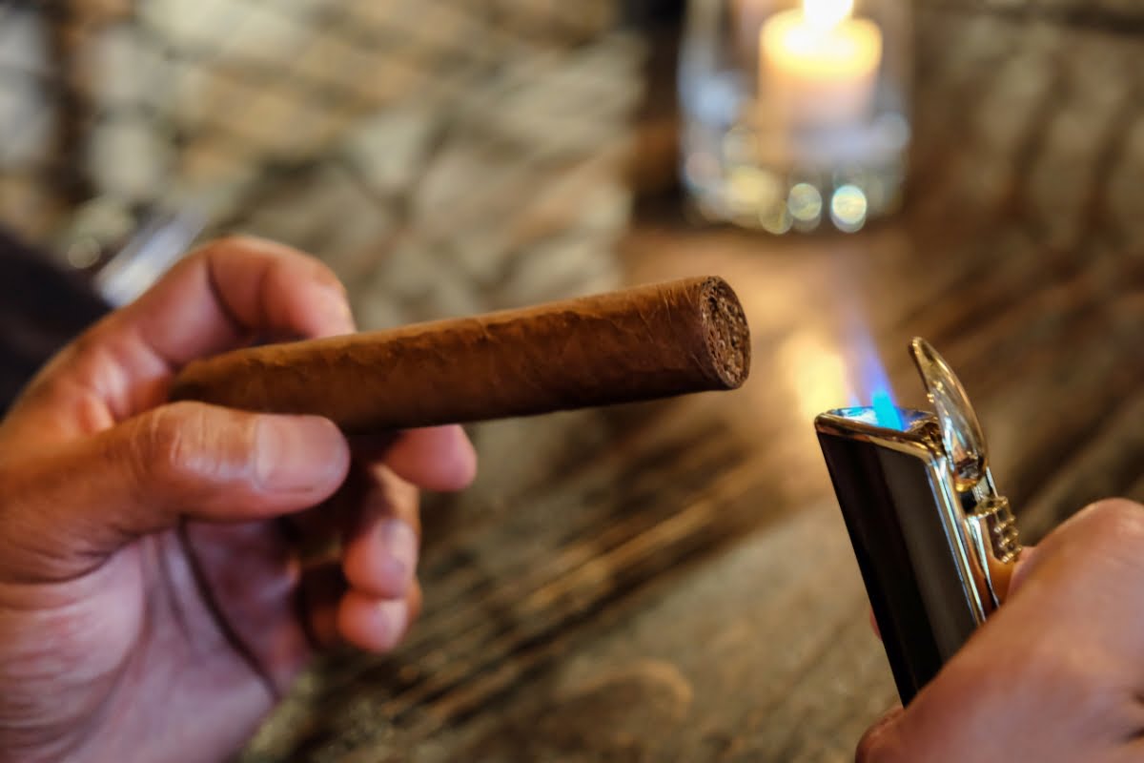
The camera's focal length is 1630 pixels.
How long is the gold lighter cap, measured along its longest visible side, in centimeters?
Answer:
2.8
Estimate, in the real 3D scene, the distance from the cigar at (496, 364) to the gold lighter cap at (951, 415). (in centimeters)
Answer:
8.3
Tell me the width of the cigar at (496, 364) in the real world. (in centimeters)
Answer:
1.9
